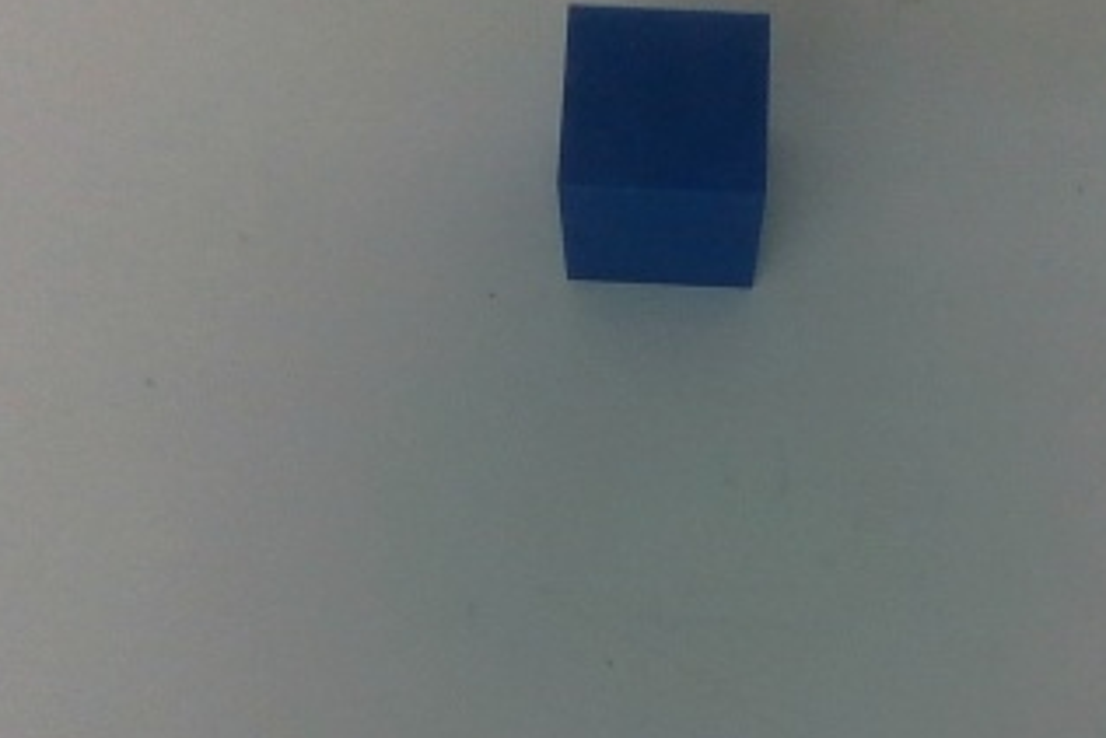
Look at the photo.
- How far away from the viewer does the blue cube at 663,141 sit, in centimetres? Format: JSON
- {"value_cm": 37.3}
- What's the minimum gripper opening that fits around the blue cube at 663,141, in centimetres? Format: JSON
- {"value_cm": 4.8}
